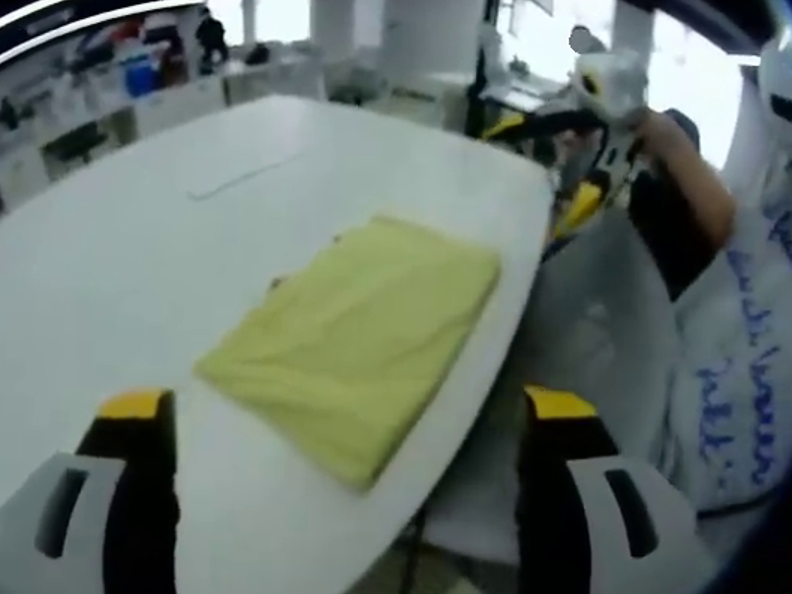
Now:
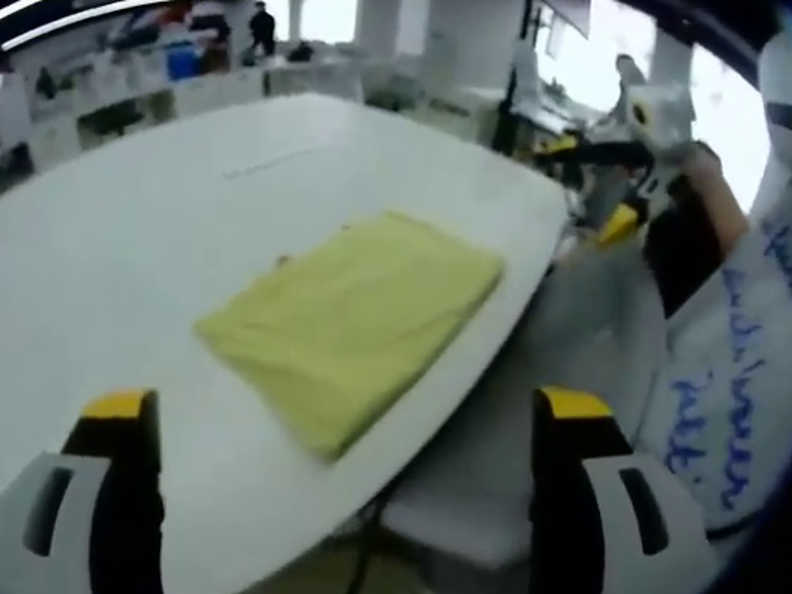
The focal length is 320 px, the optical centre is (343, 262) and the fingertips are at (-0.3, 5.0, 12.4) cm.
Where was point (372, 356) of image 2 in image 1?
[386, 377]
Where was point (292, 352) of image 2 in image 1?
[304, 383]
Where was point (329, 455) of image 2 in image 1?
[361, 485]
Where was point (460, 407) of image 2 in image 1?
[481, 416]
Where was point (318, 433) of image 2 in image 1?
[345, 464]
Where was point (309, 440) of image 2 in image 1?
[338, 473]
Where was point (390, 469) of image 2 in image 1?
[421, 492]
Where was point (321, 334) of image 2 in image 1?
[330, 360]
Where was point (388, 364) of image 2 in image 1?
[403, 383]
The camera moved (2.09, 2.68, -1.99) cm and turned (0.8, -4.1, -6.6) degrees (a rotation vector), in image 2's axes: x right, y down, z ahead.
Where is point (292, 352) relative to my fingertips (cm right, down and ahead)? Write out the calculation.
Match in image 1: (304, 383)
Lens distortion: too large to triangulate
Depth by eye ≈ 31.0 cm
Right of the camera ≈ -5.1 cm
Down from the camera ≈ 9.1 cm
From the fingertips = (right, down, depth) − fingertips = (-5.1, 9.1, 31.0) − (-0.3, 5.0, 12.4) = (-4.8, 4.1, 18.6) cm
Would the fingertips close on that exact spot? no
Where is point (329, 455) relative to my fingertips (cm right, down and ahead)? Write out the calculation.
Match in image 1: (361, 485)
Lens distortion: too large to triangulate
Depth by eye ≈ 23.5 cm
Right of the camera ≈ -1.2 cm
Down from the camera ≈ 16.4 cm
From the fingertips = (right, down, depth) − fingertips = (-1.2, 16.4, 23.5) − (-0.3, 5.0, 12.4) = (-0.9, 11.4, 11.1) cm
Would the fingertips close on that exact spot? no
